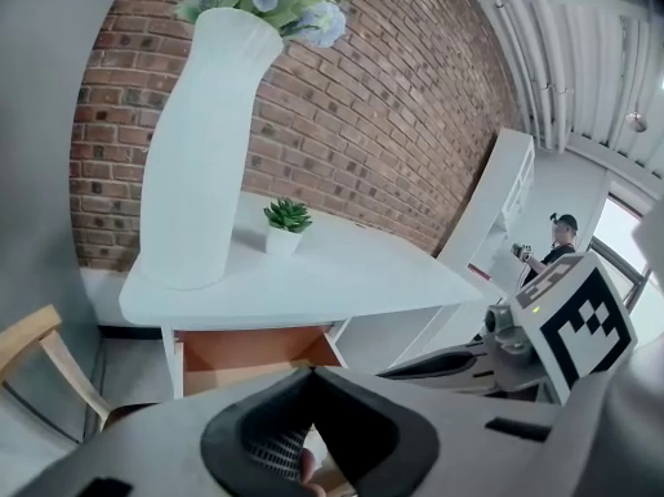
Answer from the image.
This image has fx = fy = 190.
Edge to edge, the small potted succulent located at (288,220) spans 0.05 m.
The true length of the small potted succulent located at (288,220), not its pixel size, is 0.09 m.
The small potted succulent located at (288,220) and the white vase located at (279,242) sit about 0.04 m from each other.
